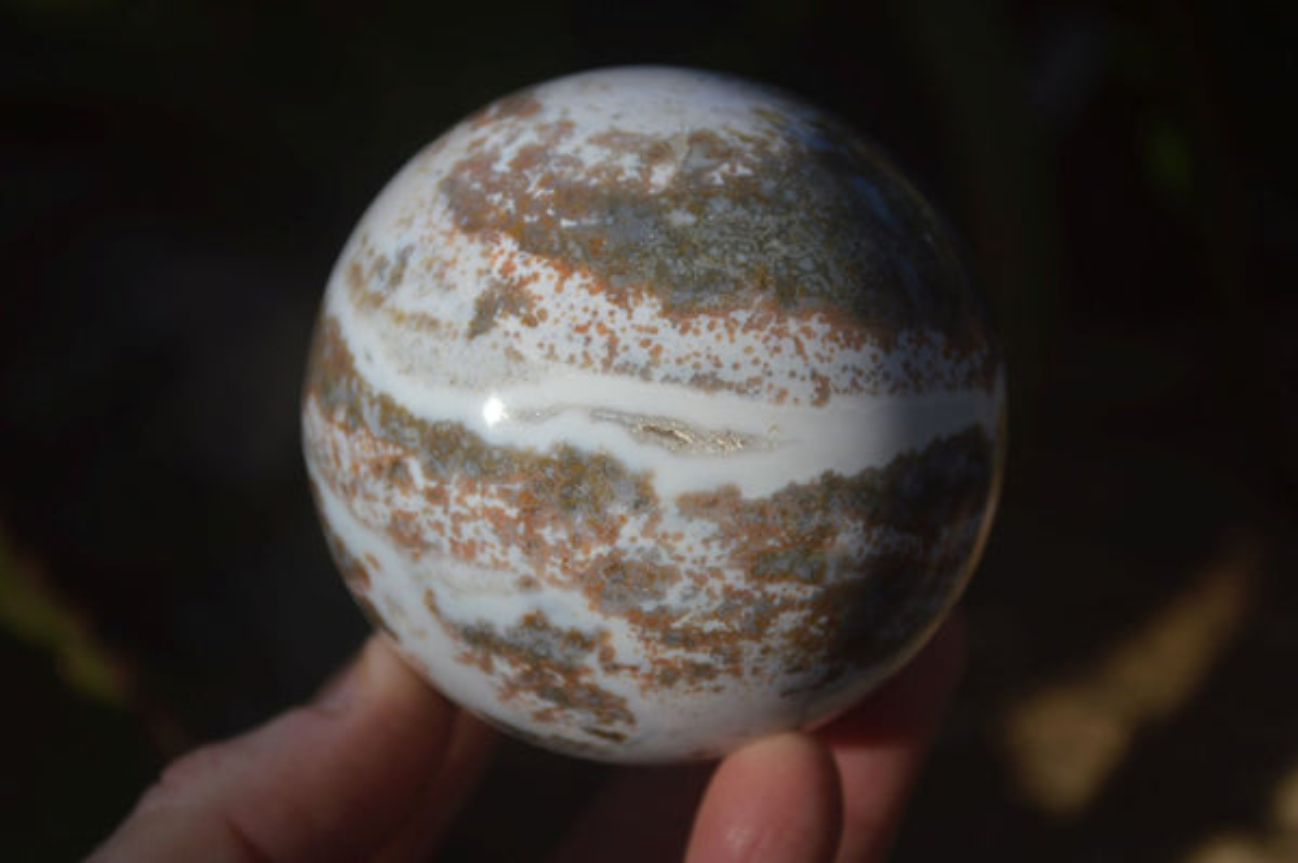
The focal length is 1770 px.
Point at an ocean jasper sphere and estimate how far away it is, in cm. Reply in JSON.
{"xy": [654, 414], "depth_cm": 17.0}
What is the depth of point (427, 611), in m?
0.184
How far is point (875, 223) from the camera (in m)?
0.182
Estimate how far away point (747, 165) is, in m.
0.180
